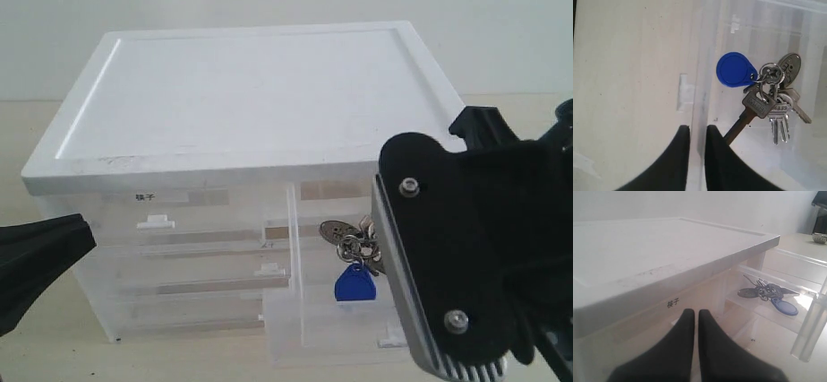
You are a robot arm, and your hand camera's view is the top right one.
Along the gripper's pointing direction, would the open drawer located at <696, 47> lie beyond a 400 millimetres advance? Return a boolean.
false
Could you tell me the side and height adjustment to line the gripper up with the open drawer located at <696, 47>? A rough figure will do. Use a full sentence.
Centering the claw on the open drawer located at <696, 47> means moving it 2 millimetres to the left and 20 millimetres up.
